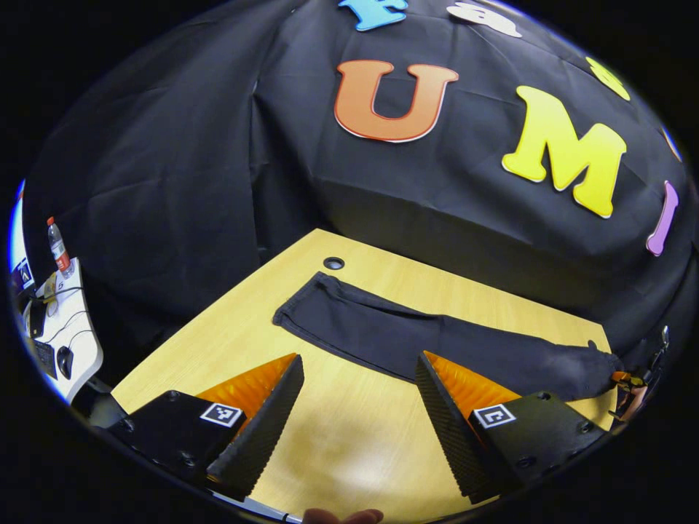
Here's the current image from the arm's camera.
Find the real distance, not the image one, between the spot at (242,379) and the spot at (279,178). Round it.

Approximately 72 centimeters.

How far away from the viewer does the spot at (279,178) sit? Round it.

70 centimeters.

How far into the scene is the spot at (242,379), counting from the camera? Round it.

Maybe 10 centimeters.

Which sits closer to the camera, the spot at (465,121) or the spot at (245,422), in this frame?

The nearer one is the spot at (245,422).

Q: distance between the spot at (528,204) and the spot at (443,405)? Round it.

Looks like 55 centimeters.

